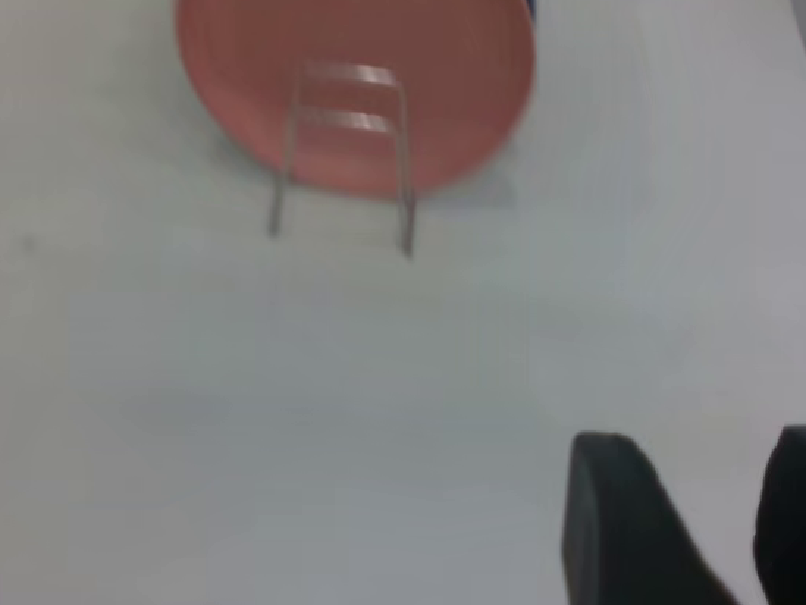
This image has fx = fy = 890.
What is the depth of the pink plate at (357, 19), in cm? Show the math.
Actual size ≈ 20.0 cm
Opposite edges: (182, 55), (533, 55)
Apparent size = 533 - 182 = 351 px
Depth = focal length × actual size / apparent size = 890 × 20.0 / 351 = 50.7 cm
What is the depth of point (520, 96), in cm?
51.7
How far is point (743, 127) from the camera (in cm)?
62.3
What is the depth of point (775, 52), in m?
0.667
